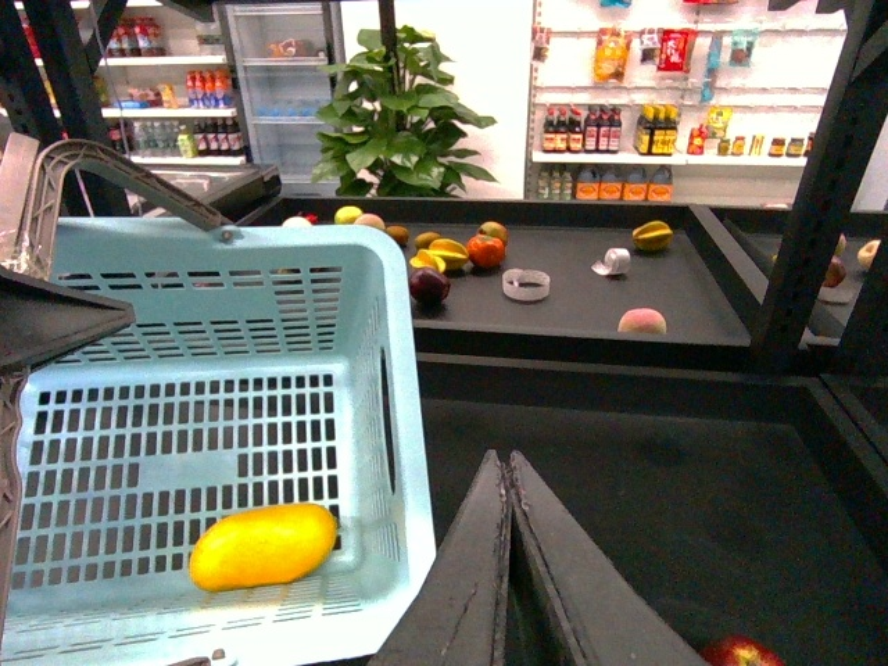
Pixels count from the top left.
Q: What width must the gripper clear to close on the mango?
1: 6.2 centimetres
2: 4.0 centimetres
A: 1: 6.2 centimetres
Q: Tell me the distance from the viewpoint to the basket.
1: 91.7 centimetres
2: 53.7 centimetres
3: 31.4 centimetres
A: 2: 53.7 centimetres
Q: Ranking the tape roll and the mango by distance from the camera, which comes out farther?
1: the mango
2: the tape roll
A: 2: the tape roll
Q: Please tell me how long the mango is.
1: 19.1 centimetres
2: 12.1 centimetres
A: 2: 12.1 centimetres
